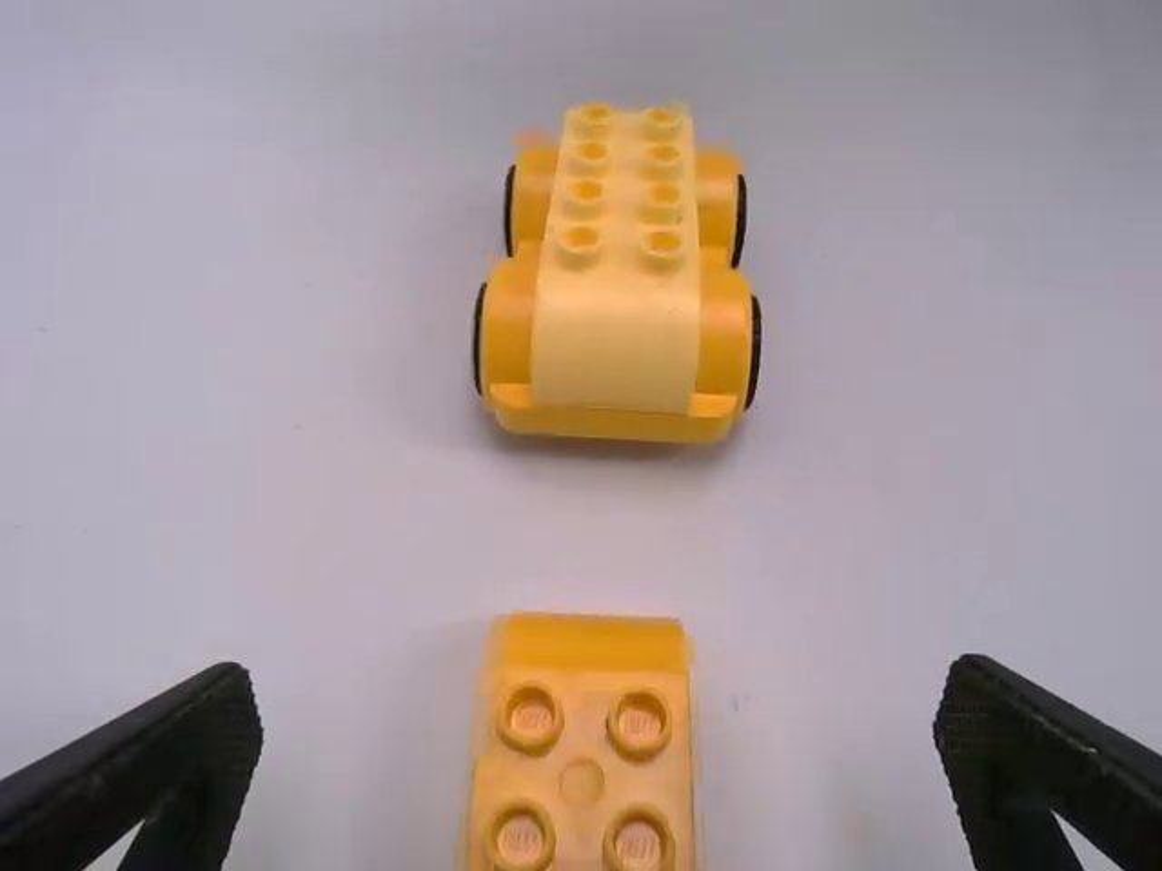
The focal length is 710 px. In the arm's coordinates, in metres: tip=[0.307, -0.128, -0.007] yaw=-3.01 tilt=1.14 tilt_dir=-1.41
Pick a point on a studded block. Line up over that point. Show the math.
Studded block: pixel (581, 772)
Spot straight below the gripper: (604, 721)
Offset right in the image ≈ -0.003 m
Offset up in the image ≈ -0.007 m
Image right, in the arm's axes = (cos(yaw), sin(yaw)) = (cos(-3.01), sin(-3.01)) = (-0.991, -0.131)
Image up, in the arm's axes = (-sin(yaw), cos(yaw)) = (0.131, -0.991)
Move = offset right * image right + offset up * image up = -0.003 * (-0.991, -0.131) + (-0.007) * (0.131, -0.991) = (0.002, 0.007) m
Target = tip + move = (0.307, -0.128) + (0.002, 0.007) = (0.309, -0.121) m
Distance to move = sqrt(0.002^2 + 0.007^2) = 0.007 m
Already lined up (within 0.02 m)? 0.007 < 0.02, so yes
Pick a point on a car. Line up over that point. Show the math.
Car: pixel (618, 280)
Spot straight below the gripper: (604, 721)
Offset right in the image ≈ 0.004 m
Offset up in the image ≈ 0.077 m
Image right, in the arm's axes = (cos(yaw), sin(yaw)) = (cos(-3.01), sin(-3.01)) = (-0.991, -0.131)
Image up, in the arm's axes = (-sin(yaw), cos(yaw)) = (0.131, -0.991)
Move = offset right * image right + offset up * image up = 0.004 * (-0.991, -0.131) + 0.077 * (0.131, -0.991) = (0.006, -0.077) m
Target = tip + move = (0.307, -0.128) + (0.006, -0.077) = (0.313, -0.205) m
Distance to move = sqrt(0.006^2 + (-0.077)^2) = 0.077 m
Already lined up (within 0.02 m)? 0.077 >= 0.02, so no
